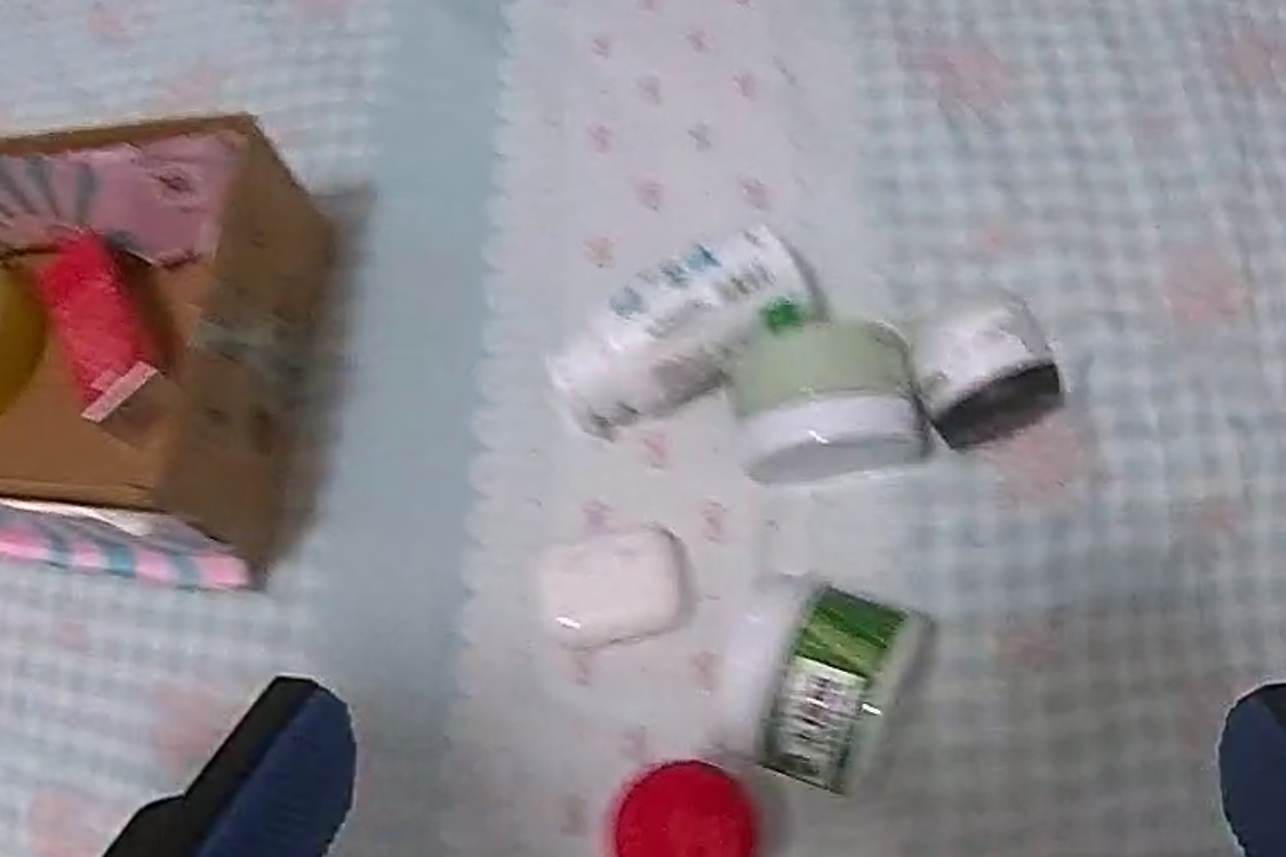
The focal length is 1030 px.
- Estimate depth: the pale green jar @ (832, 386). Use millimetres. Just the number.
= 364
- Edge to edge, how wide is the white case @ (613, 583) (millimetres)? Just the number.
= 57
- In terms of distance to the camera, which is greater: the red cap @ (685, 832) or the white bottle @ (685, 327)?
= white bottle
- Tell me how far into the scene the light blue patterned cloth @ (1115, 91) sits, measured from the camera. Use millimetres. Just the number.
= 466
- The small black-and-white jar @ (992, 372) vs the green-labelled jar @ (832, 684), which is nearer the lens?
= green-labelled jar
